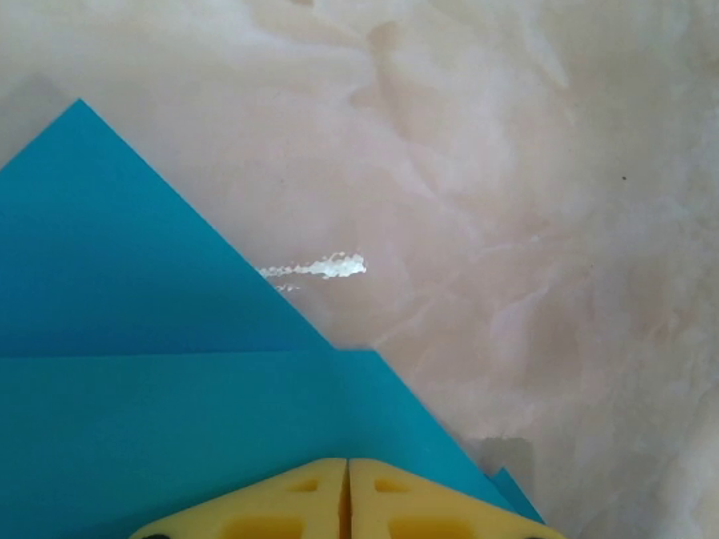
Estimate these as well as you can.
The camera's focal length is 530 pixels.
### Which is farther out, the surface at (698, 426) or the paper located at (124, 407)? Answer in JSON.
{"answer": "surface at (698, 426)"}

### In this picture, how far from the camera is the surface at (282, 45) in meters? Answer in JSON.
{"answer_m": 0.088}

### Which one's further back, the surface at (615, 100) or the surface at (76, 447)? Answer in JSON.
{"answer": "surface at (615, 100)"}

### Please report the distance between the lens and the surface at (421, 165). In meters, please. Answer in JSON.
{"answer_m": 0.105}

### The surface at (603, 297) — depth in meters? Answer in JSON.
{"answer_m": 0.138}

